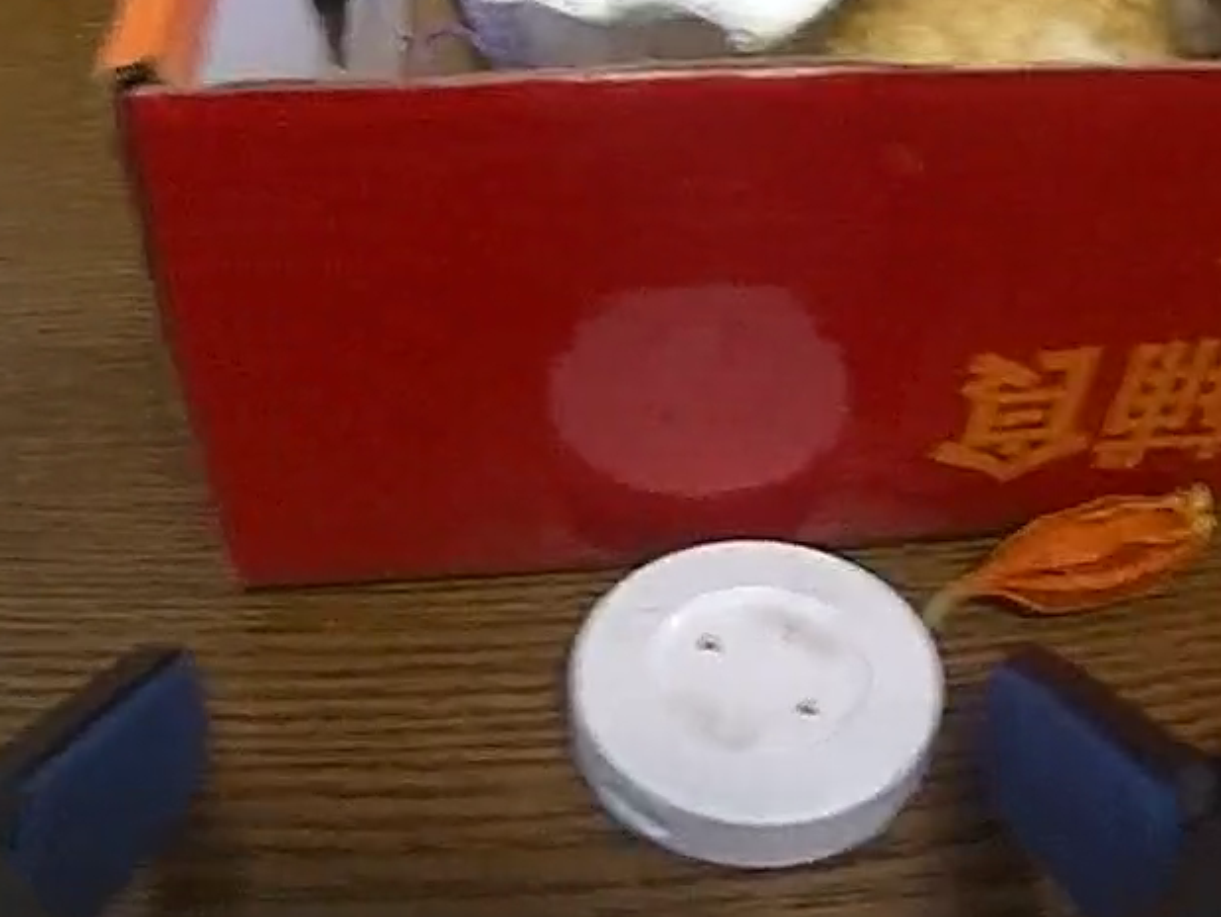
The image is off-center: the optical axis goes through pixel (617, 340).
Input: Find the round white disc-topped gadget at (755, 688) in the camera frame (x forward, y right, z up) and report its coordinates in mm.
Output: (155, 17, -41)
